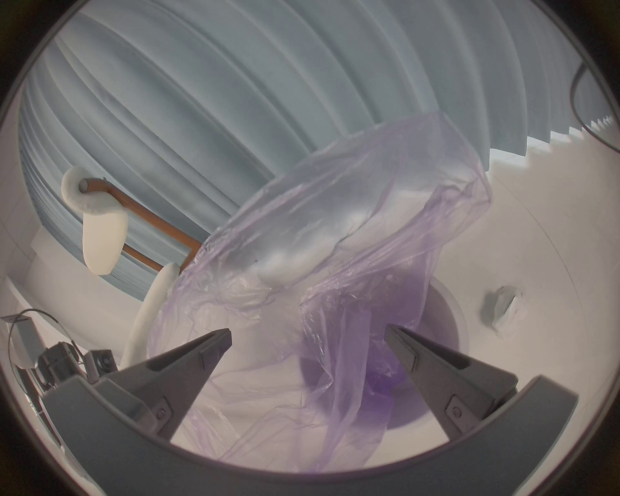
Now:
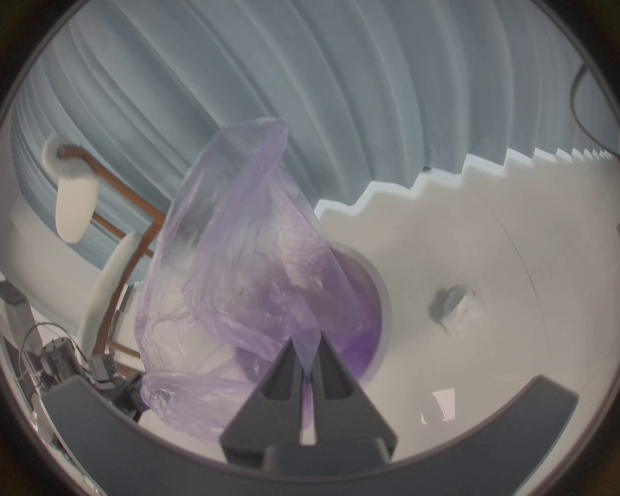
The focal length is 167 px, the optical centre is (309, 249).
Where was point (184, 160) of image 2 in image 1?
[215, 187]
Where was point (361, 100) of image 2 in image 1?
[386, 110]
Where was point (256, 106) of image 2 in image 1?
[283, 128]
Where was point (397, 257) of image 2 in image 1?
[442, 265]
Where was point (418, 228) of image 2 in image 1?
[457, 233]
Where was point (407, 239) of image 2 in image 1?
[448, 245]
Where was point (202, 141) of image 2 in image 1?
[231, 168]
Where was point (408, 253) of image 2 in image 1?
[452, 260]
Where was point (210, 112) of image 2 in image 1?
[238, 138]
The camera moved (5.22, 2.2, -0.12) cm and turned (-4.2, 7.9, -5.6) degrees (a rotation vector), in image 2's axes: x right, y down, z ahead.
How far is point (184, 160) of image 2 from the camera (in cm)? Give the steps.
Match in image 1: (215, 187)
Lens distortion: too large to triangulate
Depth by eye ≈ 36.9 cm
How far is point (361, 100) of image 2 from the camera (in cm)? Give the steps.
Match in image 1: (386, 110)
Lens distortion: too large to triangulate
Depth by eye ≈ 32.3 cm
